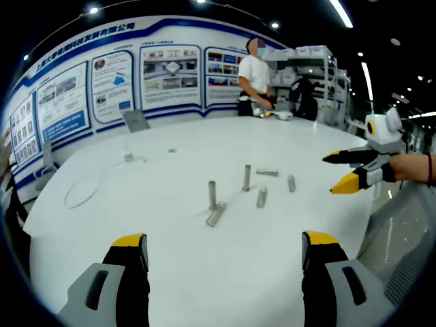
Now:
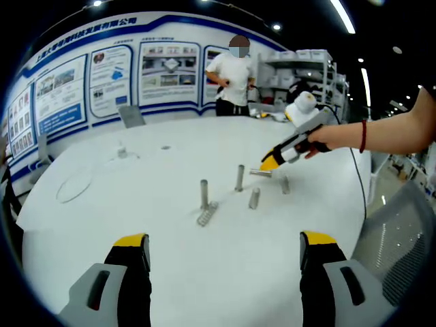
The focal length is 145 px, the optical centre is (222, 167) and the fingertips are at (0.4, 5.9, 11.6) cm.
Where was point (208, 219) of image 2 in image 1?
[217, 220]
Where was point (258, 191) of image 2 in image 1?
[265, 190]
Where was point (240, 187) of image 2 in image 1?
[247, 186]
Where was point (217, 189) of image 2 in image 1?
[225, 189]
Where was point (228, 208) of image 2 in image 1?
[236, 208]
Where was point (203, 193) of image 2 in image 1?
[211, 194]
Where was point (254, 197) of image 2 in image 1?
[261, 196]
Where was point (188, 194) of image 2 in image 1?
[196, 196]
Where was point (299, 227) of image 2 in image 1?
[304, 225]
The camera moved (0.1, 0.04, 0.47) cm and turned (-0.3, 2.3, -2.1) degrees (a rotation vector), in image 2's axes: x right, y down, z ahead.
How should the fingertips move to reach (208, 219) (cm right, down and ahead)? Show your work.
In image 1: (217, 220)
Lens distortion: small
Without the rotation = (217, 220) rotated by (0.3, -2.3, 2.1) degrees = (209, 219)
Parallax in x = 209 − 208 = 1 px, too small to triangulate
Depth ≈ 22.7 cm
Right of the camera ≈ -2.3 cm
Down from the camera ≈ 8.7 cm
Offset = (right, down, depth) − fingertips = (-2.3, 8.7, 22.7) − (0.4, 5.9, 11.6) = (-2.7, 2.8, 11.1) cm
Would the fingertips close on that exact spot? no
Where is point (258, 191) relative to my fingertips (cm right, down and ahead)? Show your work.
In image 1: (265, 190)
Lens distortion: small
Without the rotation = (265, 190) rotated by (0.3, -2.3, 2.1) degrees = (258, 190)
Parallax in y = 190 − 191 = -1 px, too small to triangulate
Depth ≈ 29.0 cm
Right of the camera ≈ 7.5 cm
Down from the camera ≈ 5.0 cm
Offset = (right, down, depth) − fingertips = (7.5, 5.0, 29.0) − (0.4, 5.9, 11.6) = (7.1, -0.9, 17.4) cm
Would the fingertips close on that exact spot? no
